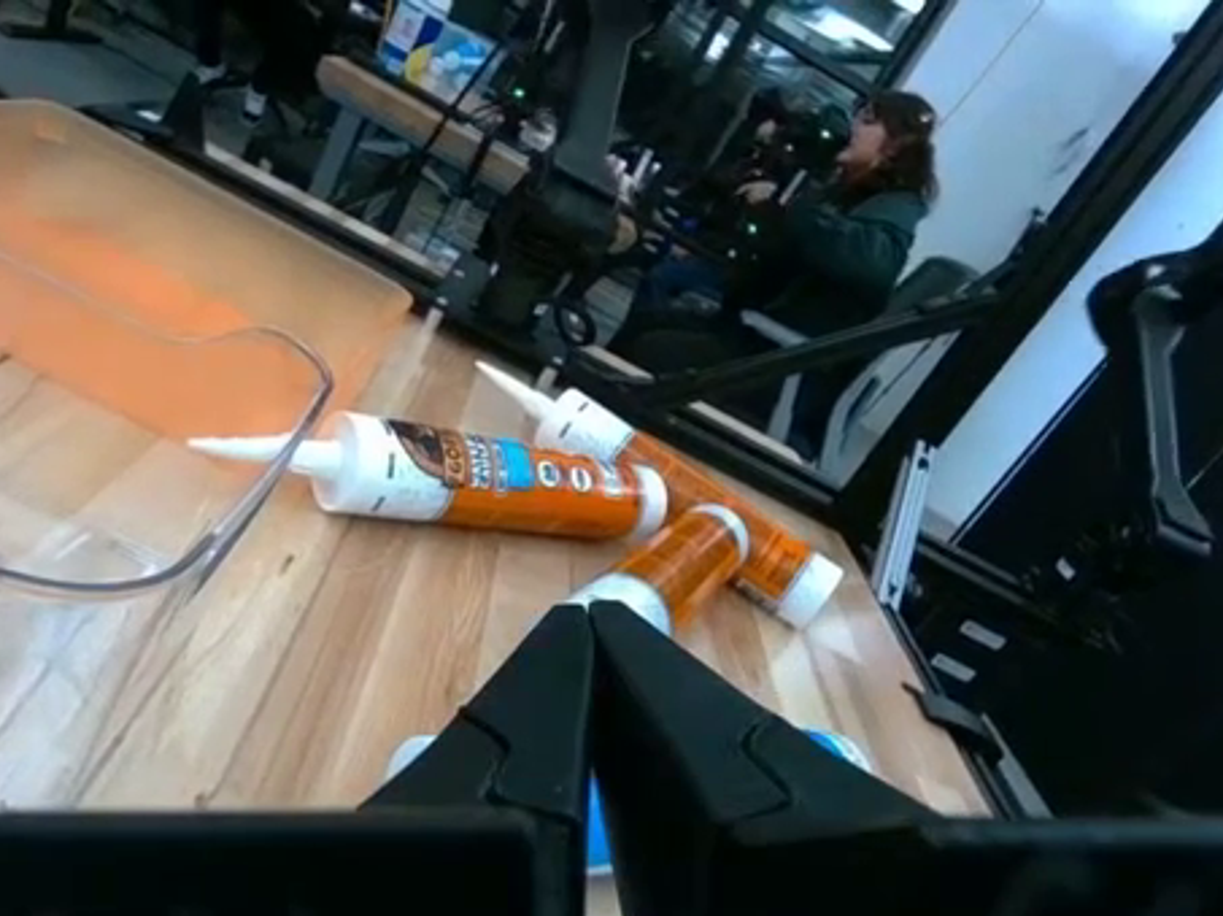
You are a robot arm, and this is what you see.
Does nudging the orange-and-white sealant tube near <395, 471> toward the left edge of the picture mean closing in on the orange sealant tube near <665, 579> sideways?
no
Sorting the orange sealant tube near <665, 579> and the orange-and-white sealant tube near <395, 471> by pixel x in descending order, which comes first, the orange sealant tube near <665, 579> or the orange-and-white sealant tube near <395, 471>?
the orange sealant tube
